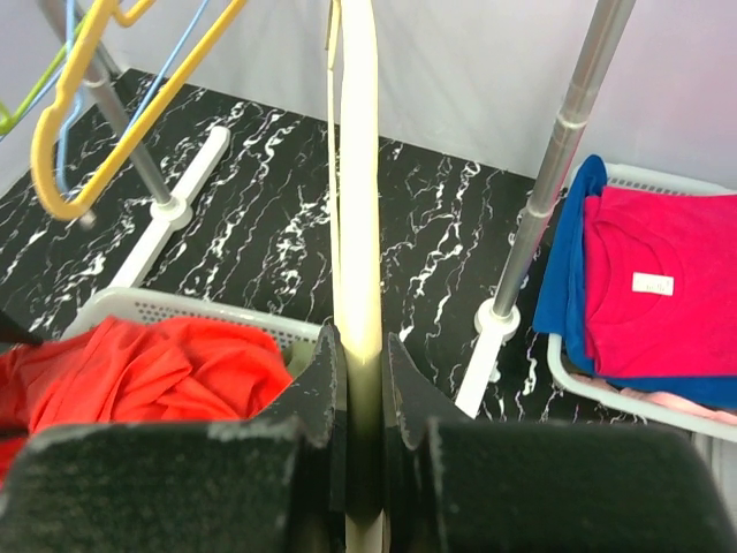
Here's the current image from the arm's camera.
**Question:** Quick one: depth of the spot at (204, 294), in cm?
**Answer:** It's about 66.4 cm away.

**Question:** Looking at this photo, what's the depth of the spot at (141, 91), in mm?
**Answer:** I'd say 880 mm.

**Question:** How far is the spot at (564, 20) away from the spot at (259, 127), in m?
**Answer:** 0.529 m or so.

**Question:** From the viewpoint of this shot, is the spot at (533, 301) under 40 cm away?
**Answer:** Nope.

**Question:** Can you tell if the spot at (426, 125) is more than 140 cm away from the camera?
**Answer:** Nope.

